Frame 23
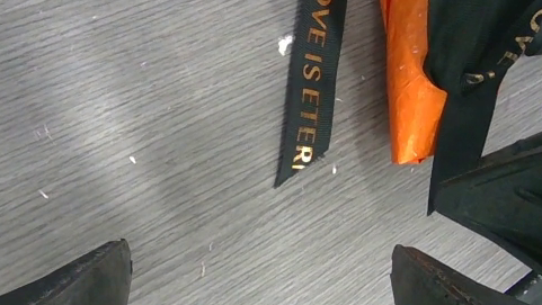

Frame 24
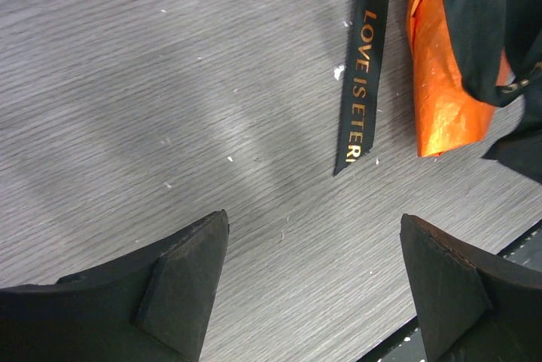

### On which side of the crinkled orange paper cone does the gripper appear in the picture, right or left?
Left.

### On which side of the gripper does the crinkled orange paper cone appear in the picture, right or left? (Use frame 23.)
Right.

